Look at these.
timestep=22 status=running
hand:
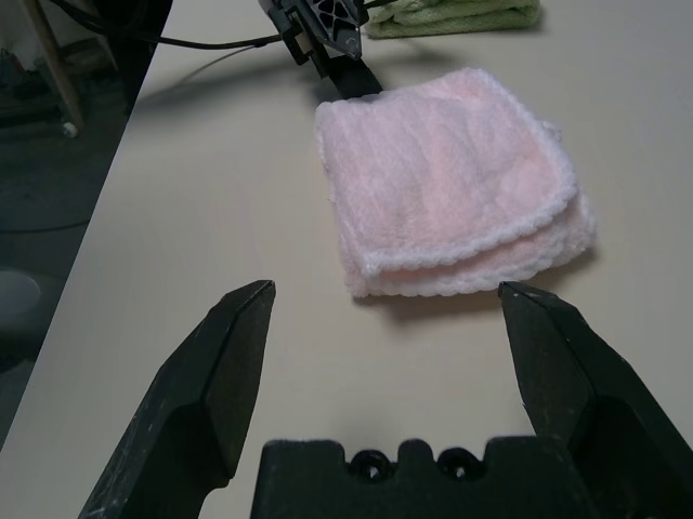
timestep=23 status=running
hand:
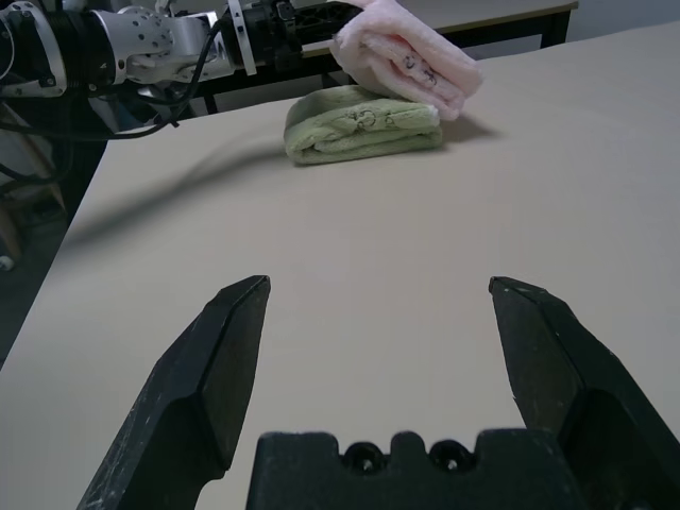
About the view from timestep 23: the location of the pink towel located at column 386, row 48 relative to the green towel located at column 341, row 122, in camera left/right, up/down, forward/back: 4.6 centimetres to the right, 7.1 centimetres up and 2.0 centimetres back
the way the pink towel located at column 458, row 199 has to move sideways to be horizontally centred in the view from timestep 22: left.
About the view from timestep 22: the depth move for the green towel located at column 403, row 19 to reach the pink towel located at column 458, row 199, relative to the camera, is closer
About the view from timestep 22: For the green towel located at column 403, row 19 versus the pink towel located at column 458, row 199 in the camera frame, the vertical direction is up.
